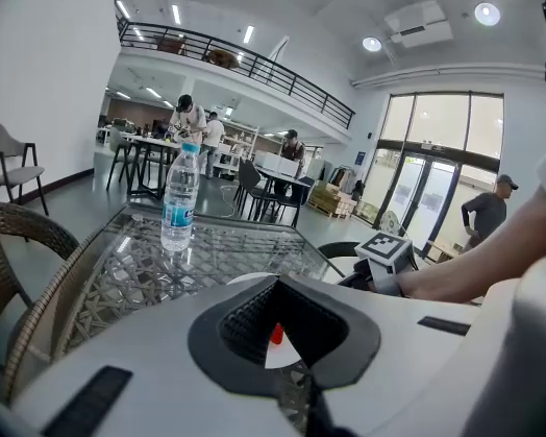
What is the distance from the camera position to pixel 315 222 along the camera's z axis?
288.3cm

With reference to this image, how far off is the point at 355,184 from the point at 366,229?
1.300 meters

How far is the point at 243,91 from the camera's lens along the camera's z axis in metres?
2.839

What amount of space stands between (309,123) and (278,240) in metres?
4.212

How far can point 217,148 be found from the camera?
10.487 feet

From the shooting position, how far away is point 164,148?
1472 mm

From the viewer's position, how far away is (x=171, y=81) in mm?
2612

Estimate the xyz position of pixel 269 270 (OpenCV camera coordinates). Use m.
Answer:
(-0.008, 0.121, 0.358)

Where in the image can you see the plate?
[271,354]

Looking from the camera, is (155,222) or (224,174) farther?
(224,174)

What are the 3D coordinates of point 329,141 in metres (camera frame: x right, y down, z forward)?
(1.941, -2.593, 4.755)

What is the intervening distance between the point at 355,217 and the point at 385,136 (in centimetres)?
251.6

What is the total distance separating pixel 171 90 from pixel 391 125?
6379mm

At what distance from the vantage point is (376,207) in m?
3.772

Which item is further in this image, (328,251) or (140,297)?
(328,251)

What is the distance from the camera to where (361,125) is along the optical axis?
3.909m

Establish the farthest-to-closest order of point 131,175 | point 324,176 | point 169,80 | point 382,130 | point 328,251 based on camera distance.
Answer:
point 324,176 > point 382,130 > point 169,80 > point 131,175 > point 328,251

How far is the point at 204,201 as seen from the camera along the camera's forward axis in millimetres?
2179
